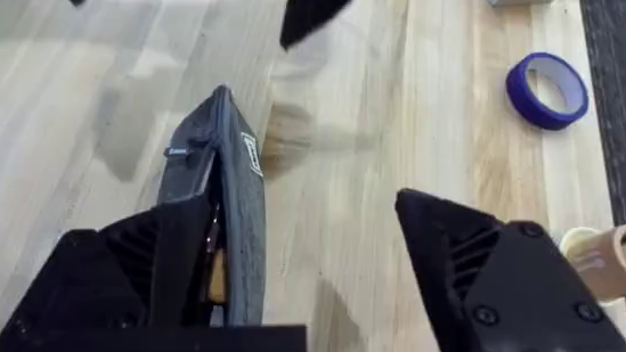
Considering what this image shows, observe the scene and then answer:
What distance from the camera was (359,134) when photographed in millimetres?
435

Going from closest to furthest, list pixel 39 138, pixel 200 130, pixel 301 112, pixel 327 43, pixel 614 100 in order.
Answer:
pixel 200 130
pixel 39 138
pixel 301 112
pixel 327 43
pixel 614 100

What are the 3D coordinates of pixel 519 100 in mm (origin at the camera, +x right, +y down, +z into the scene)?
(245, -90, 502)

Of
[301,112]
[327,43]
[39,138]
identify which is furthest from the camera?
[327,43]

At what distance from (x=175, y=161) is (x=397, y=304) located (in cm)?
23.0

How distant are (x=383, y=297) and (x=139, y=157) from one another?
250 millimetres

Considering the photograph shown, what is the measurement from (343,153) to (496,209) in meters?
0.174

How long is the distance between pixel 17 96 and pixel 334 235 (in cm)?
30.5

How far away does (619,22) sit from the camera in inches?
86.54

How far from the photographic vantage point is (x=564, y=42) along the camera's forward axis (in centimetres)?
58.5

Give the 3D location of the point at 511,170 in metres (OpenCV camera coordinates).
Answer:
(0.221, -0.006, 0.473)

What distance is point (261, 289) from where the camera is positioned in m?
0.310

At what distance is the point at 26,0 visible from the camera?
39.0cm

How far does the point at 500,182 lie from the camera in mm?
461

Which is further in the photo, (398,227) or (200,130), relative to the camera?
(398,227)

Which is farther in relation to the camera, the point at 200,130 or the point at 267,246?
the point at 267,246

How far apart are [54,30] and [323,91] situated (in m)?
0.267

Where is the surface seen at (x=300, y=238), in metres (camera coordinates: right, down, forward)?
(-0.011, 0.057, 0.376)

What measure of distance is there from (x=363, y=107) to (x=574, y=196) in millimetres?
264

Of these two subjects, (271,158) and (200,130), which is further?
(271,158)

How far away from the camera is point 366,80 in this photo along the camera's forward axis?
1.527 feet

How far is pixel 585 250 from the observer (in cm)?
40.7

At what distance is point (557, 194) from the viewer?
47.7 cm
